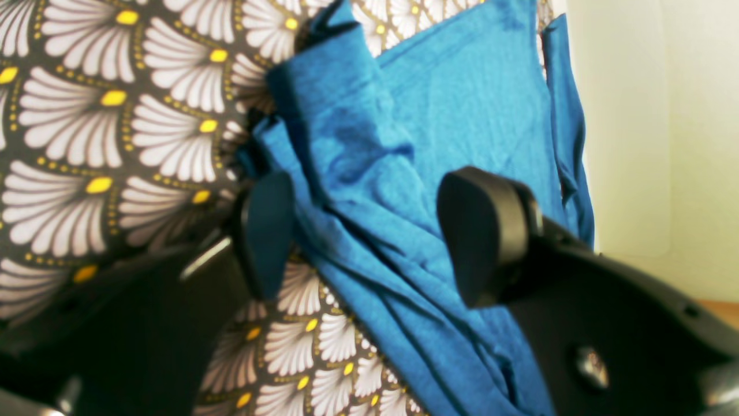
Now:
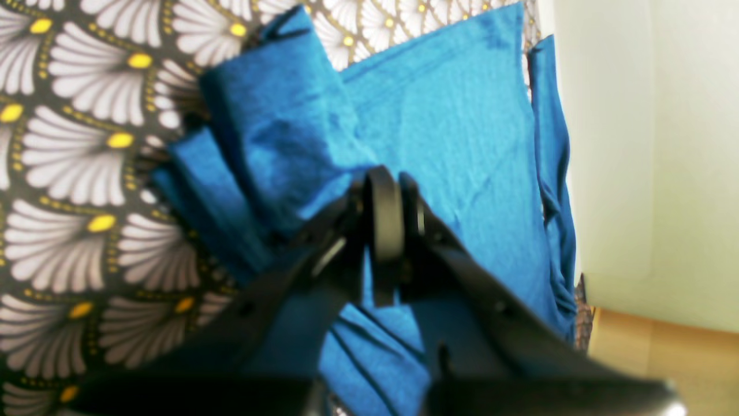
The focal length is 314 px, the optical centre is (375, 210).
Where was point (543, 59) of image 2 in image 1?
[557, 39]
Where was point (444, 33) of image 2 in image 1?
[464, 17]
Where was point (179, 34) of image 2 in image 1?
[247, 31]
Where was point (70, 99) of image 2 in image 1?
[169, 90]
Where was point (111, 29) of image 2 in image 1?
[194, 26]
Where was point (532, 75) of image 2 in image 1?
[546, 55]
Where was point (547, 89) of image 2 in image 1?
[561, 68]
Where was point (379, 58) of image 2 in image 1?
[407, 44]
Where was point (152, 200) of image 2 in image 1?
[234, 177]
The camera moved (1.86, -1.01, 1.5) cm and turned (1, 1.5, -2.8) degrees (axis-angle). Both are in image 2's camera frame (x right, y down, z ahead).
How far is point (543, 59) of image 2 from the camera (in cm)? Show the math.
Same point in image 1: (557, 39)
Lens distortion: small
Without the rotation = (557, 39) rotated by (-1, -1.5, 2.8) degrees = (552, 57)
Disparity in x = 552 - 543 = 9 px, too small to triangulate
Estimated depth: about 35.9 cm
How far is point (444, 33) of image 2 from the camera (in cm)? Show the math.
Same point in image 1: (464, 17)
Lens distortion: small
Without the rotation = (464, 17) rotated by (-1, -1.5, 2.8) degrees = (463, 30)
Disparity in x = 463 - 444 = 19 px
Pixels from centre = 463 - 375 = 88 px
Depth = (focal length * move right - pixels from centre * move ahead) / disparity = (314 * 1.86 - 88 * 1.5) / 19 = (584.04 - 132) / 19 = 452.04 / 19 = 23.8 cm
